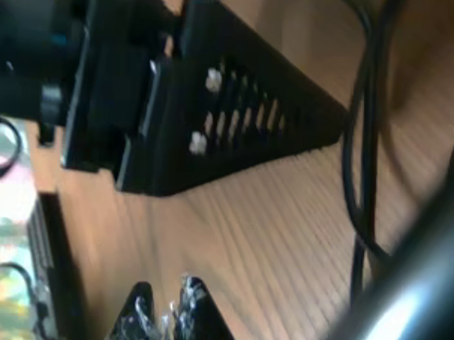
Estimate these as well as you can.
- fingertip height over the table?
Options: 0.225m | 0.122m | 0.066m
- 0.122m
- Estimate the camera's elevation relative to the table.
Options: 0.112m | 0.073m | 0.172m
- 0.172m
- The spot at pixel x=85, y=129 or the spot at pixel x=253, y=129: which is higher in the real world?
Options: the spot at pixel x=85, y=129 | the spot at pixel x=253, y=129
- the spot at pixel x=85, y=129
